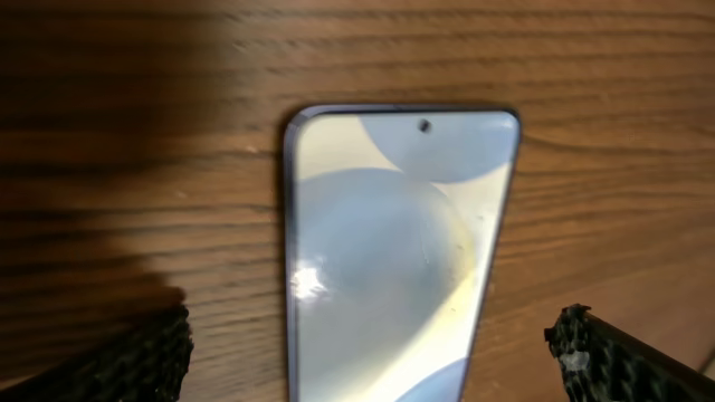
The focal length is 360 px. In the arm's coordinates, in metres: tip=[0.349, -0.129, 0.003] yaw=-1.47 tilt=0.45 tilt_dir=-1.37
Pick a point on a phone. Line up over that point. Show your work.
Phone: pixel (398, 172)
Going straight down, the gripper lands at: (332, 295)
Offset right in the picture: about 0.020 m
Offset up in the picture: about 0.036 m
Picture right, in the arm's axes = (cos(yaw), sin(yaw)) = (cos(-1.47), sin(-1.47)) = (0.101, -0.995)
Picture up, in the arm's axes = (-sin(yaw), cos(yaw)) = (0.995, 0.101)
Move = offset right * picture right + offset up * picture up = 0.020 * (0.101, -0.995) + 0.036 * (0.995, 0.101) = (0.038, -0.016) m
Goal = tip + move = (0.349, -0.129) + (0.038, -0.016) = (0.387, -0.145) m
Distance to move = sqrt(0.038^2 + (-0.016)^2) = 0.041 m
Lined up before moving (within 0.02 m)? 0.041 >= 0.02, so no
